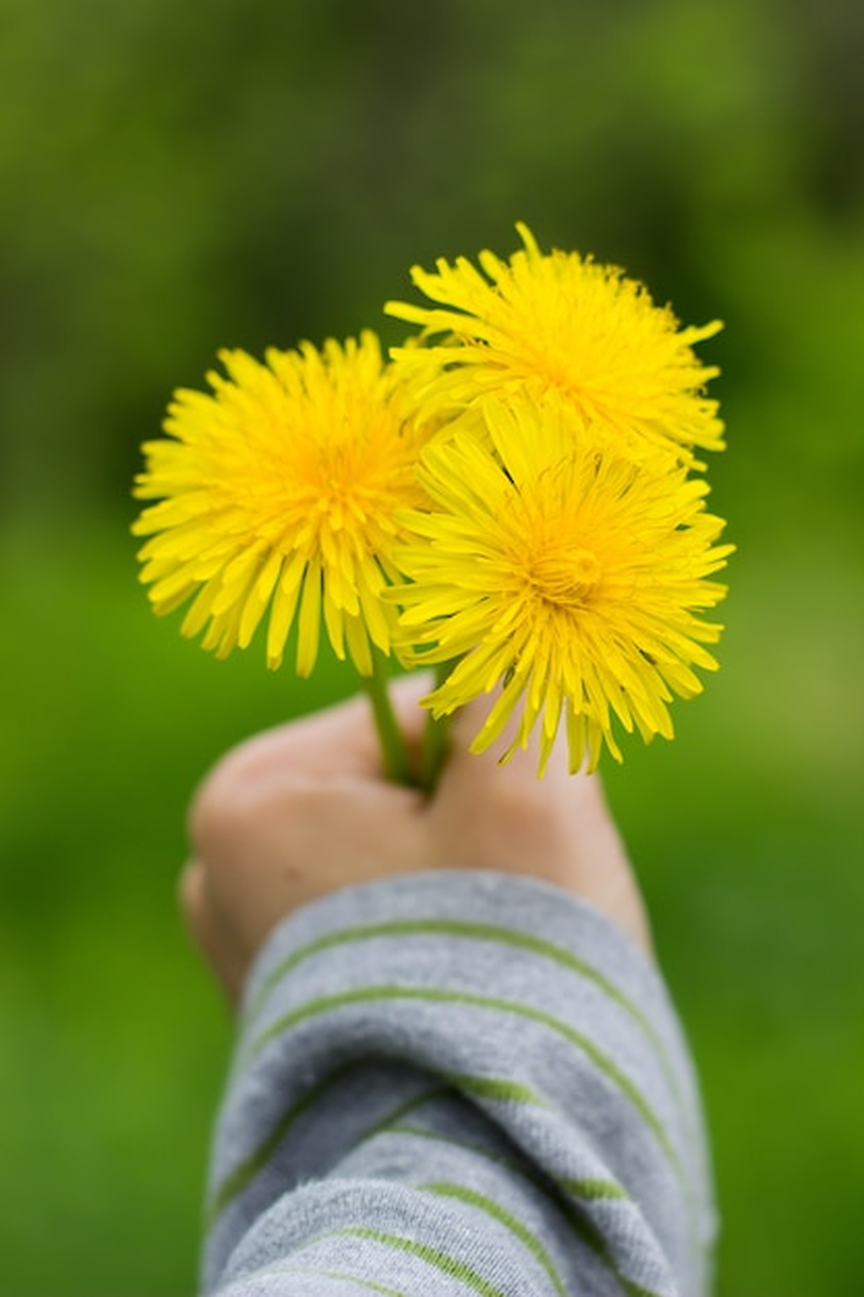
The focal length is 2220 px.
Say which is more distant from the camera: the yellow flower head at (x=558, y=579) or the green flower stem at (x=388, y=726). Answer in JSON.
Answer:
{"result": "green flower stem"}
Relative to the camera, is the bouquet of dandelions farther off than point (x=357, y=1055)? Answer in JSON.
Answer:
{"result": false}
How far is point (x=572, y=1030) from where the picture was taken in centimeters? No need to be exact. Answer in JSON.
Answer:
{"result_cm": 31}
how far away is the green flower stem at (x=388, y=726) from the bouquet of dandelions at (x=461, y=504)
I need it in centimeters. No need to be exact. Answer in JSON.
Answer:
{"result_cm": 7}
how far is it point (x=264, y=456) to the yellow flower head at (x=558, y=579)
I need it in centimeters. No need to be exact. Answer in JSON.
Answer:
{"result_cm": 5}
Estimate the distance from the camera to point (x=500, y=425). I need it in centimeters. No need to be exact. Answer in JSON.
Answer:
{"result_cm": 26}
What's the depth to point (x=264, y=456) in centimeters? No need to be exact. Answer in JSON.
Answer:
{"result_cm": 29}
